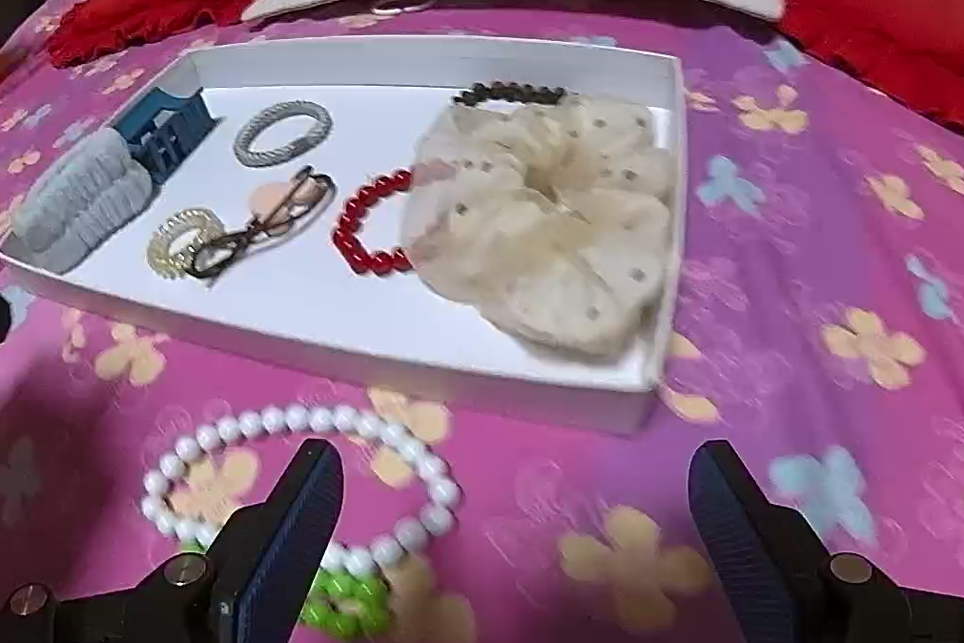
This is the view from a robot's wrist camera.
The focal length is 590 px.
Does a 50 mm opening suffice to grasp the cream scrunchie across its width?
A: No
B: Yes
A: No
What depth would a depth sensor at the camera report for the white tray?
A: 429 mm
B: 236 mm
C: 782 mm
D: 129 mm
B: 236 mm
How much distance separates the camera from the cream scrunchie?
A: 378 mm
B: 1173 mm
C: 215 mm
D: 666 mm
C: 215 mm
